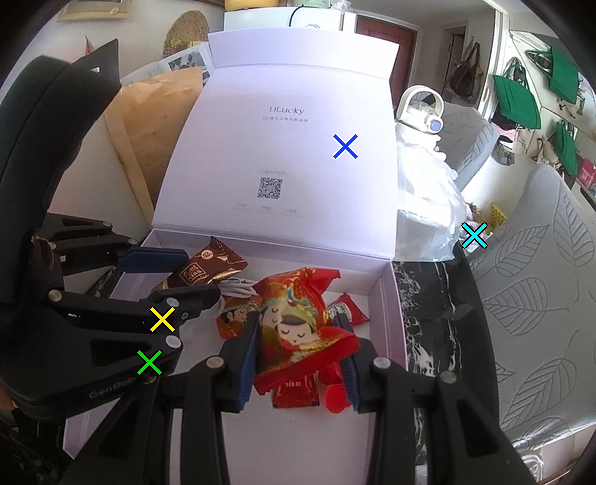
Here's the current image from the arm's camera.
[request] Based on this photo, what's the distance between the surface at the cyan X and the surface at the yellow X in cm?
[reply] 198.3 cm.
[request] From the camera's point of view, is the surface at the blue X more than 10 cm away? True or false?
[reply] True.
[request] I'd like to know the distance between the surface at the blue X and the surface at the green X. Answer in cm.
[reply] 21.2 cm.
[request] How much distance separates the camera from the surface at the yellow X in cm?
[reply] 9.0 cm.
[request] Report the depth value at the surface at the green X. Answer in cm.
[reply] 6.5 cm.
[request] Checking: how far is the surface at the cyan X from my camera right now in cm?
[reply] 140.2 cm.
